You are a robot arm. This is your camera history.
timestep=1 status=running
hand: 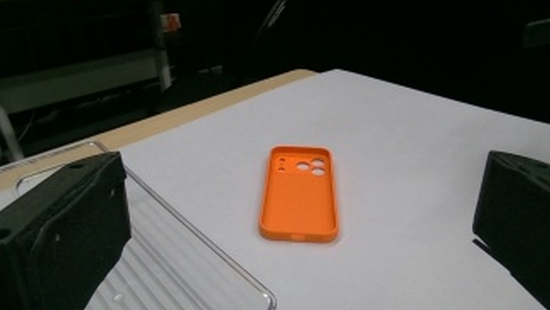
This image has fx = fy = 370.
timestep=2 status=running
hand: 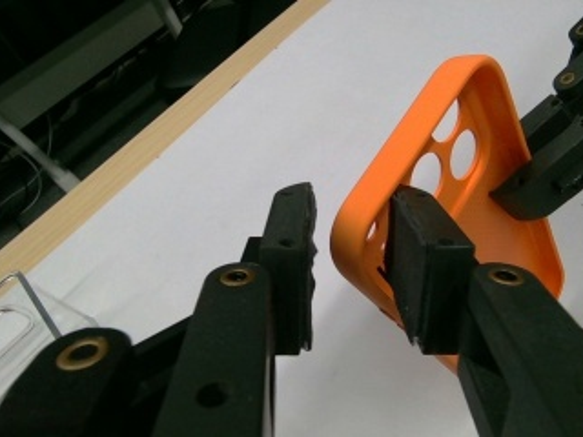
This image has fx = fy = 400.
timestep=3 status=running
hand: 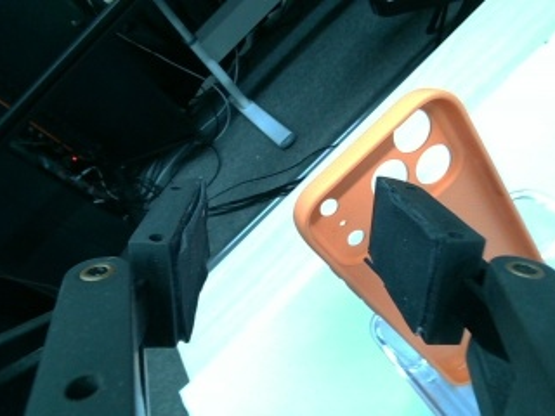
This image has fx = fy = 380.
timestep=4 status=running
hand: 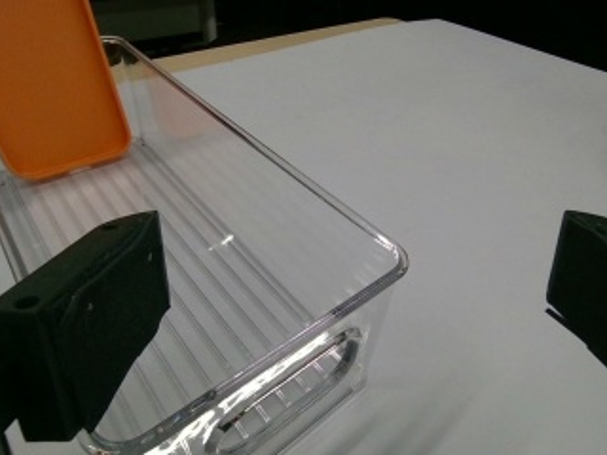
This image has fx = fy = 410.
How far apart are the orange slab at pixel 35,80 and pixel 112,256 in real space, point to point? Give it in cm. 23.7
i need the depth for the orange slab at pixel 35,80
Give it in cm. 25.5
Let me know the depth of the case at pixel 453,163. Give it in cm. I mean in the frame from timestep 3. 15.7
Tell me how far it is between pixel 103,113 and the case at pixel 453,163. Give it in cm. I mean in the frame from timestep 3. 167.4
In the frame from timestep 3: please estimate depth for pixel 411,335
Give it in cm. 18.0
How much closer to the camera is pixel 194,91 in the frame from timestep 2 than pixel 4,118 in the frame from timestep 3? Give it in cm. 21.5
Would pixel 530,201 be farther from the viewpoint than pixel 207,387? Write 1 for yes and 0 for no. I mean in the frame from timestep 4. 1
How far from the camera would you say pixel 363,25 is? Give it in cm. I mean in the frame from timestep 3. 152.9
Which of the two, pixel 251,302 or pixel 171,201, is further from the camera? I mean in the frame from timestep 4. pixel 171,201
